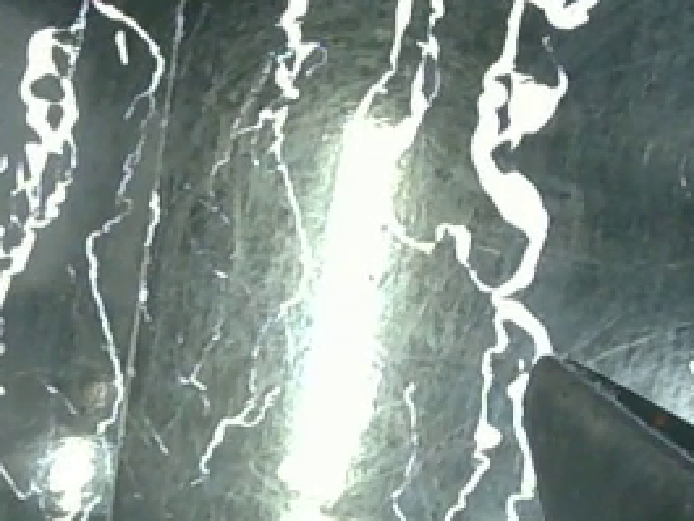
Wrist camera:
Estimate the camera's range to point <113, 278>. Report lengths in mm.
360
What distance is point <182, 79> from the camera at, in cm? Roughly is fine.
34
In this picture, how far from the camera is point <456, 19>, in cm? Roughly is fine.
30
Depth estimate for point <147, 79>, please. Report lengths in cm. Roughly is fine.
35
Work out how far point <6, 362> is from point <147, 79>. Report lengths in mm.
124
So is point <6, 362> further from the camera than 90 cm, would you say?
No.
